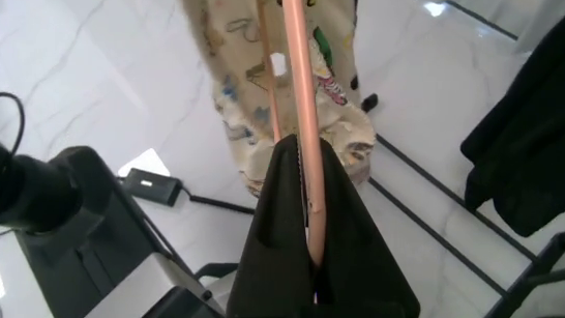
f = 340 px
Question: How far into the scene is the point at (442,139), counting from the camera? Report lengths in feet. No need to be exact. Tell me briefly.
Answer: The camera sees the point at (442,139) at a depth of 4 feet.

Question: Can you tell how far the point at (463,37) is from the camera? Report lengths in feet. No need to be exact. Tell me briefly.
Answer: Along the camera's viewing axis, the point at (463,37) is 5 feet out.

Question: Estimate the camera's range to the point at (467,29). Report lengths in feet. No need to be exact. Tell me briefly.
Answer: In camera coordinates, the point at (467,29) has a depth of 5 feet.

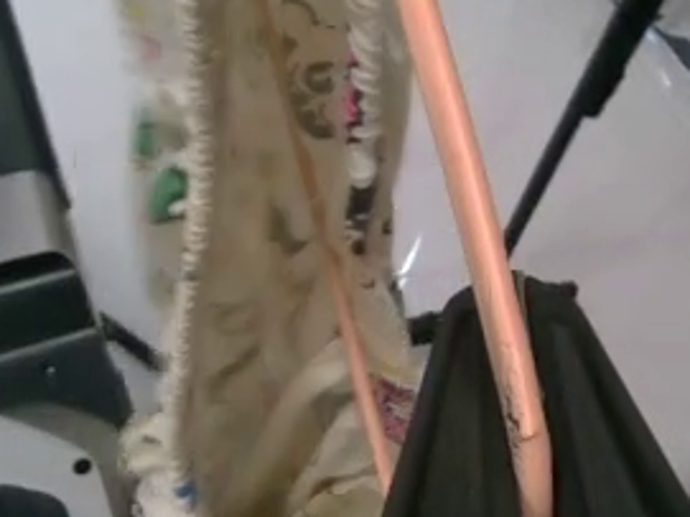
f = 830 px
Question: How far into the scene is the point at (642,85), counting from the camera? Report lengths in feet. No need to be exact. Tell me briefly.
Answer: The camera sees the point at (642,85) at a depth of 6 feet.

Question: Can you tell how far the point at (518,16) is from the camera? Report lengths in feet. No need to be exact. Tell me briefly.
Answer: Along the camera's viewing axis, the point at (518,16) is 6 feet out.

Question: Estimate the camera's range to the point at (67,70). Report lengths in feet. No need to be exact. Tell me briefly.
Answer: In camera coordinates, the point at (67,70) has a depth of 5 feet.

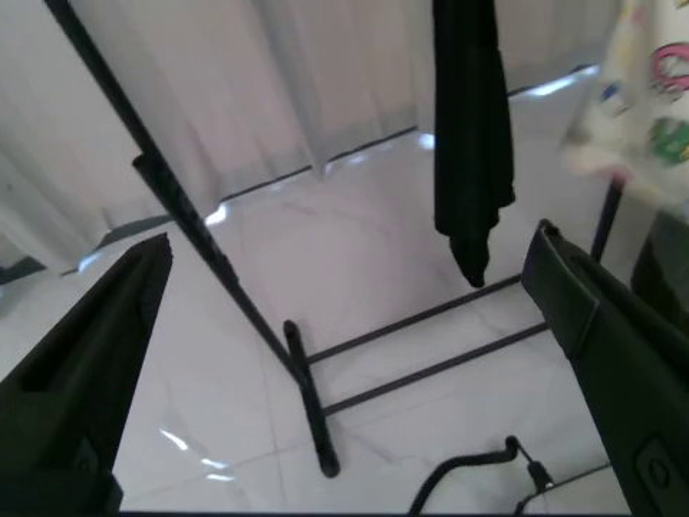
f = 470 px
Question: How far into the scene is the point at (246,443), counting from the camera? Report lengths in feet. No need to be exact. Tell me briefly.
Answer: The camera sees the point at (246,443) at a depth of 4 feet.

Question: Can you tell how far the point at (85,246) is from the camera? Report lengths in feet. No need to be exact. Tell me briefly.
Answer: Along the camera's viewing axis, the point at (85,246) is 5 feet out.

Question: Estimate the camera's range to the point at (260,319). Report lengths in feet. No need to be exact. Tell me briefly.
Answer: In camera coordinates, the point at (260,319) has a depth of 3 feet.

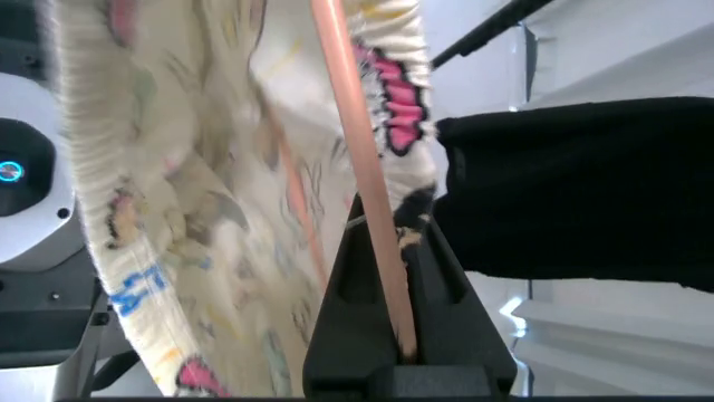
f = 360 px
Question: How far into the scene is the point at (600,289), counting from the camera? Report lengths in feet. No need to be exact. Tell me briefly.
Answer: The camera sees the point at (600,289) at a depth of 4 feet.

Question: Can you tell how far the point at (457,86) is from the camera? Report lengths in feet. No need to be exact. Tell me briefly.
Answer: Along the camera's viewing axis, the point at (457,86) is 5 feet out.

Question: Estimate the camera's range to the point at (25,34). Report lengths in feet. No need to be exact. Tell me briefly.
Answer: In camera coordinates, the point at (25,34) has a depth of 1 foot.

